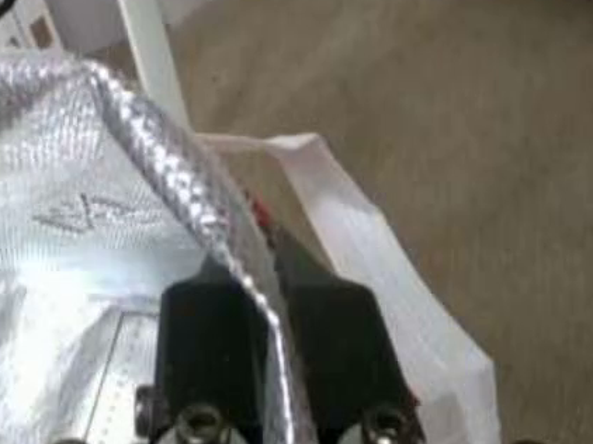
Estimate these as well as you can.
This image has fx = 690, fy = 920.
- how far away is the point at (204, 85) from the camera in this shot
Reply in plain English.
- The camera's distance to the point at (204, 85) comes out to 1268mm.
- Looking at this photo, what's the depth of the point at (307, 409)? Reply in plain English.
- From the lens, the point at (307, 409) is about 101mm away.
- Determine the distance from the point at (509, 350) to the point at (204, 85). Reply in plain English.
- From the point at (509, 350) to the point at (204, 85) it is 724mm.
